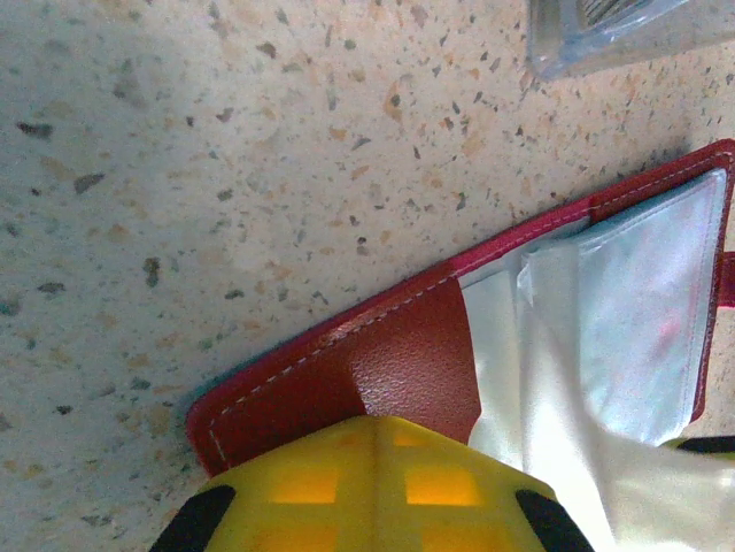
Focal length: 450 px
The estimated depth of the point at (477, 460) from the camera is 71 millimetres.
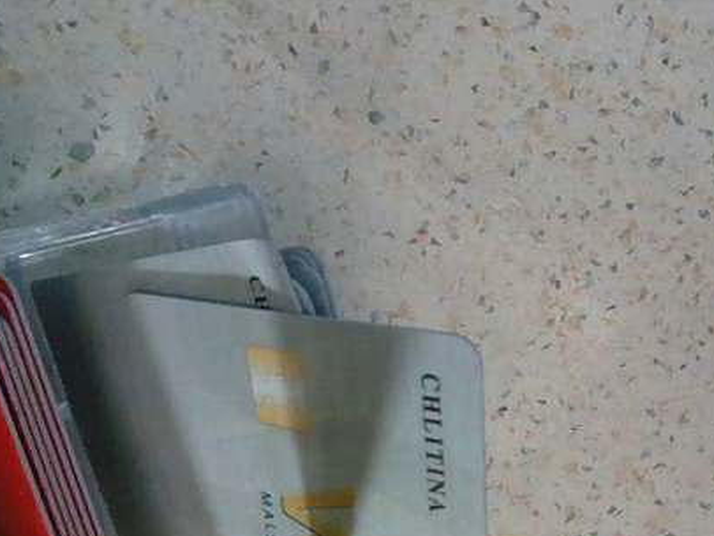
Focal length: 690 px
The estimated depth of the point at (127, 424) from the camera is 106 millimetres.
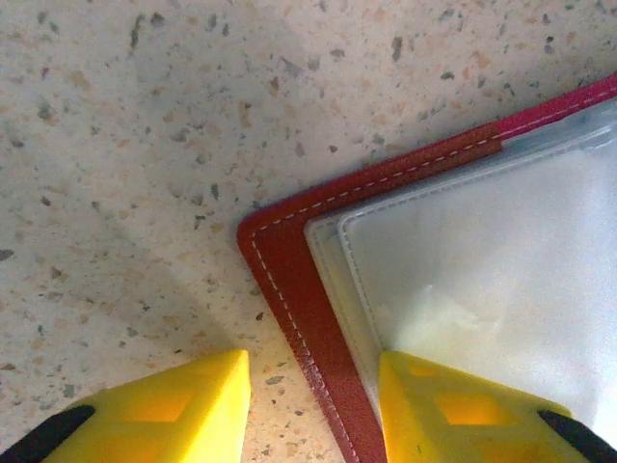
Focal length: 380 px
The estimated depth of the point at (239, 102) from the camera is 71 millimetres.
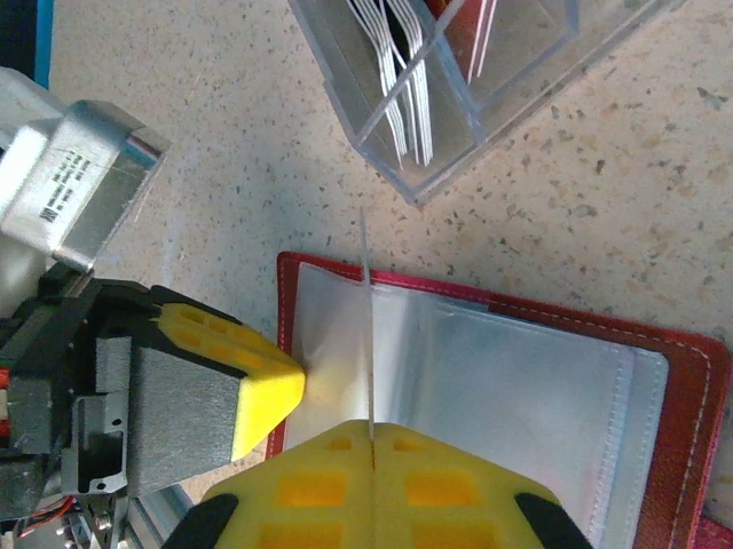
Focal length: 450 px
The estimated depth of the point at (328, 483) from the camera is 71 millimetres.
